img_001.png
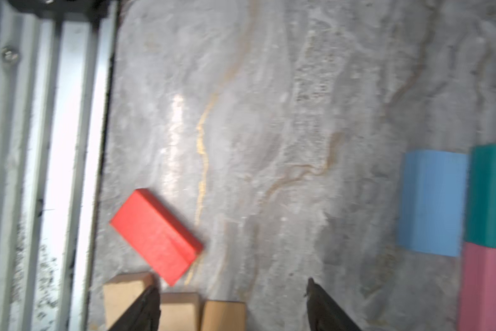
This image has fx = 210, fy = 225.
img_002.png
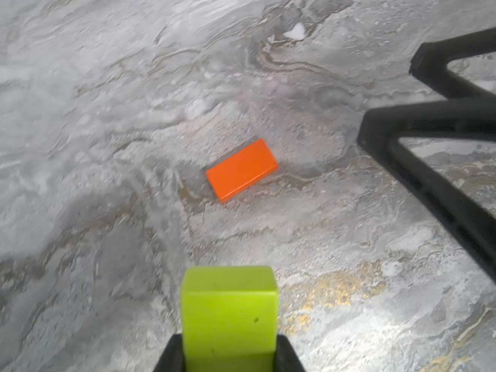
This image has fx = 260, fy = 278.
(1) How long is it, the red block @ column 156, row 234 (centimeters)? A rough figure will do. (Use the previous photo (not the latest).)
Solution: approx. 6 centimeters
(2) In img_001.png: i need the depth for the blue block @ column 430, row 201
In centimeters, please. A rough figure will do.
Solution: approx. 13 centimeters
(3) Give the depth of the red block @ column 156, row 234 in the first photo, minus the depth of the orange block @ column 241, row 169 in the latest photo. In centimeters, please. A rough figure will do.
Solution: -8 centimeters
